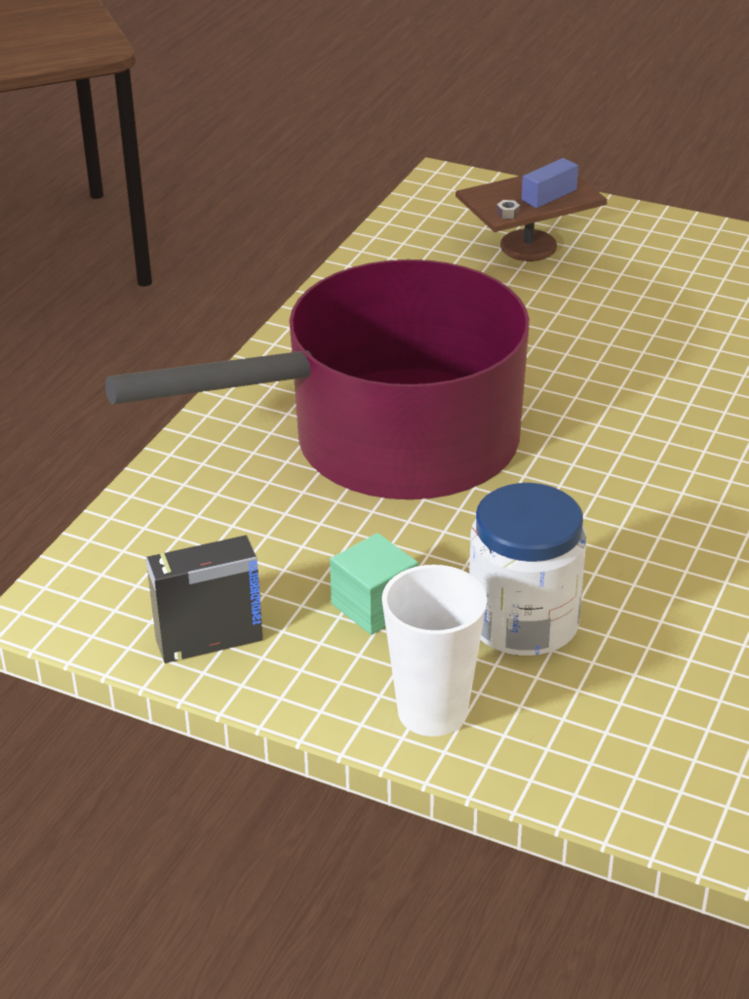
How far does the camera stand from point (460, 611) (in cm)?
118.3

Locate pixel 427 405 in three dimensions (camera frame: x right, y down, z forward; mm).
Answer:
(42, -75, 1347)

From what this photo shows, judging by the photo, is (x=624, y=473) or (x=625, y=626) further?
(x=624, y=473)

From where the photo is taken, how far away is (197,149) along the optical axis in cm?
368.0

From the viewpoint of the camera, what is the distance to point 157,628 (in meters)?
1.25

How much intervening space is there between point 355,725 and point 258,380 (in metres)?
0.31

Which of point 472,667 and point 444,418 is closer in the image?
point 472,667

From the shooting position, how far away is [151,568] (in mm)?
1214

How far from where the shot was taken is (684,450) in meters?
1.46

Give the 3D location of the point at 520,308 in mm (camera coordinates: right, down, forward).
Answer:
(123, -161, 1432)

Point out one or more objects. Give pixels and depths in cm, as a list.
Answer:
- nut [508,209]: 165.4 cm
- box [205,598]: 122.9 cm

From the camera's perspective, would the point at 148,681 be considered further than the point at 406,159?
No

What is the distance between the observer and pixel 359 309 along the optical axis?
1507mm

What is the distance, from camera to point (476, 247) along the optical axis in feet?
5.71

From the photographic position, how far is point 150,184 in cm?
355.3

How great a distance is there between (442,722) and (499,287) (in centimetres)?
44.0

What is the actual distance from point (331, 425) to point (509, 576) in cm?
25.3

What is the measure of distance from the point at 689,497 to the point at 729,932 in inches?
32.36
